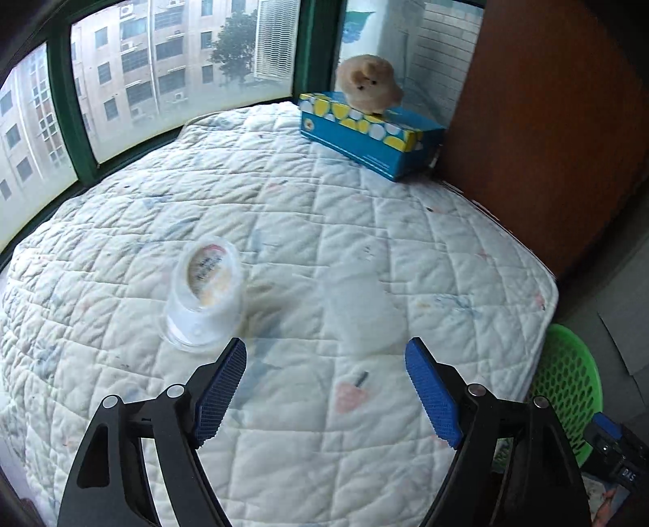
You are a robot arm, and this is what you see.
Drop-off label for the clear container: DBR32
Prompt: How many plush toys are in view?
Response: There is one plush toy.

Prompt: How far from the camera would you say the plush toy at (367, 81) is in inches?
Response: 9.7 in

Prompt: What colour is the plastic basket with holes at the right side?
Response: The basket is green.

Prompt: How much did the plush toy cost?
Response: Can't tell from the photo.

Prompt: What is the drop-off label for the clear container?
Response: The drop-off label is DBR32.

